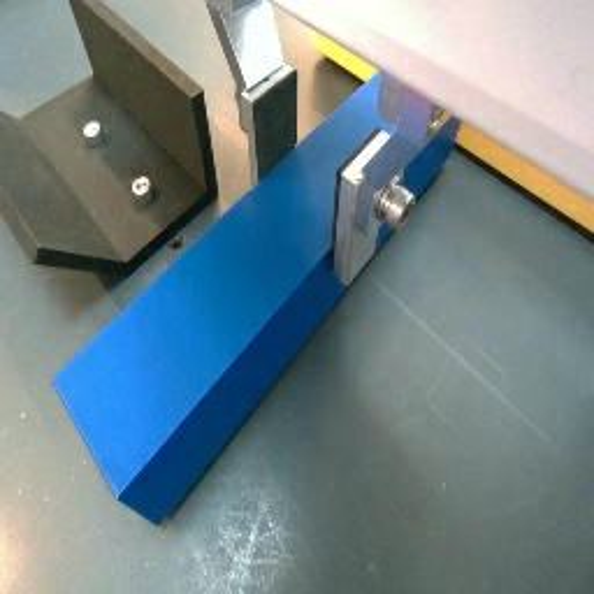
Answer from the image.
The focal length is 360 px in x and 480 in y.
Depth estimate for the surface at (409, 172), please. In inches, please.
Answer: About 6.3 in from the camera.
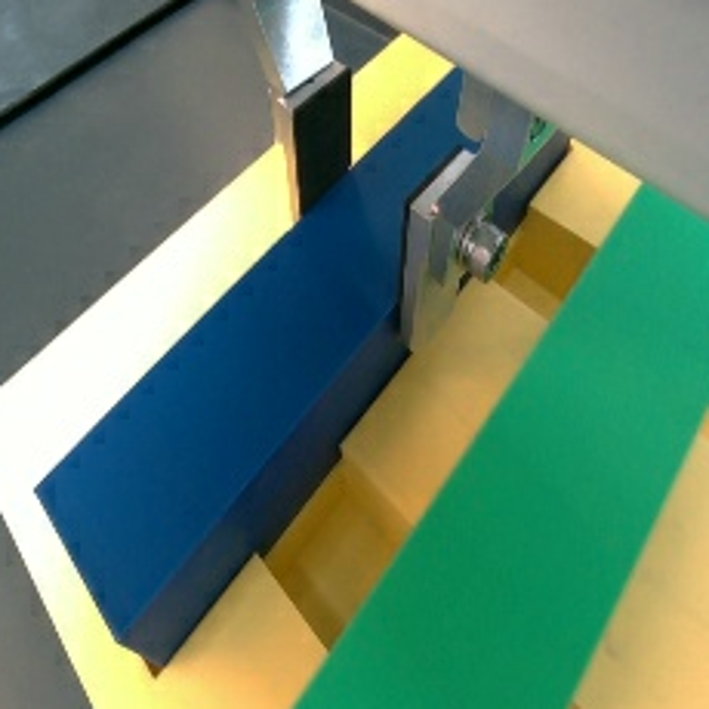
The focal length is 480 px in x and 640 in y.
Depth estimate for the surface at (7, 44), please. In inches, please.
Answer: About 12.8 in from the camera.
